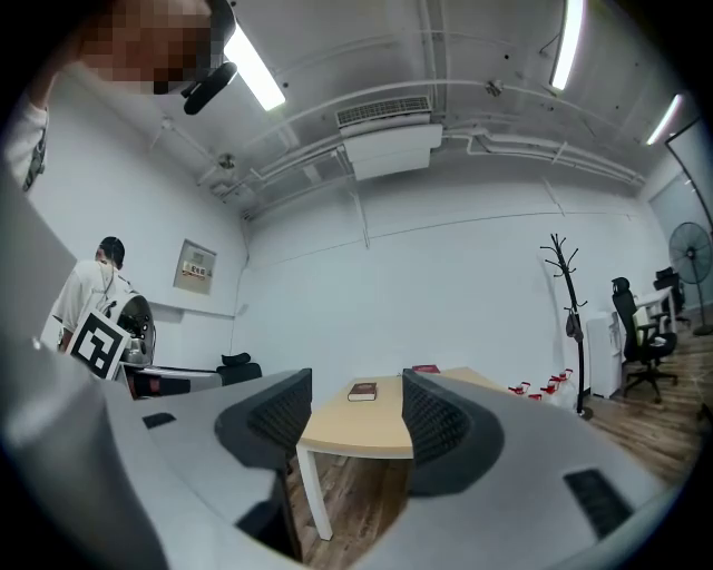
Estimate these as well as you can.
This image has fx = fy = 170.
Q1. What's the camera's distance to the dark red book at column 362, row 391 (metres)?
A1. Approx. 0.911 m.

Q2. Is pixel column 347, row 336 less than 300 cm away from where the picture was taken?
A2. Yes.

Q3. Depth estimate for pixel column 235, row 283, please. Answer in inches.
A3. Approx. 74.3 in.

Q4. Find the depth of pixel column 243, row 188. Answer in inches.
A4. Approx. 67.6 in.

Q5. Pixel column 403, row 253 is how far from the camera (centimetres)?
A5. Approx. 157.7 cm.

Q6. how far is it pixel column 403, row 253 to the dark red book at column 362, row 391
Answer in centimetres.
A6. Approx. 123.9 cm.

